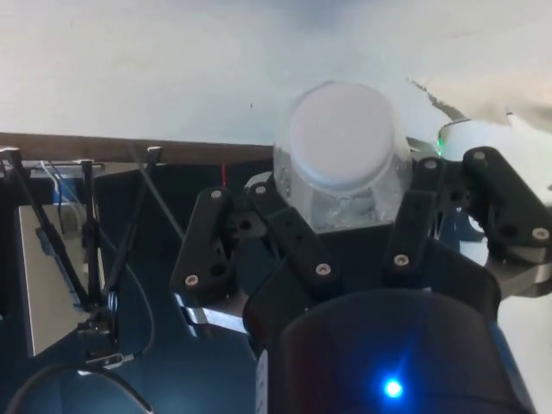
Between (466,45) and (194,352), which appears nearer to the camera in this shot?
(466,45)

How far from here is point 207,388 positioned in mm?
1695

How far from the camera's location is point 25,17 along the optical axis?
0.864 ft

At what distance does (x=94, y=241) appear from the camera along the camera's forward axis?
1.111 metres

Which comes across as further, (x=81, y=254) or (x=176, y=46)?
(x=81, y=254)

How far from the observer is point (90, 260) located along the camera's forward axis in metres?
1.099

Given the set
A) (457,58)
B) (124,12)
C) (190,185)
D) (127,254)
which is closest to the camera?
(124,12)

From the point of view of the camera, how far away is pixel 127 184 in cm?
182.4

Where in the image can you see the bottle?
(341, 151)

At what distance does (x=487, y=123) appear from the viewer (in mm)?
575

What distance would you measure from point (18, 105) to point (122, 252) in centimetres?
62.1

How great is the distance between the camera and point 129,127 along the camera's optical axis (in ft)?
1.952

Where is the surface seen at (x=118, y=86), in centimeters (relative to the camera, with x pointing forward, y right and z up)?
(41.3, -12.4, 10.2)

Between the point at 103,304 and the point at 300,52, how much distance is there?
83.3 cm

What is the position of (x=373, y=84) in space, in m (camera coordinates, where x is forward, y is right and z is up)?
(0.461, 0.084, 0.115)

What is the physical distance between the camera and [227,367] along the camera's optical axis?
166.7 centimetres

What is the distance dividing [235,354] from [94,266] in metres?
0.701

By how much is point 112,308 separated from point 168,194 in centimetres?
66.6
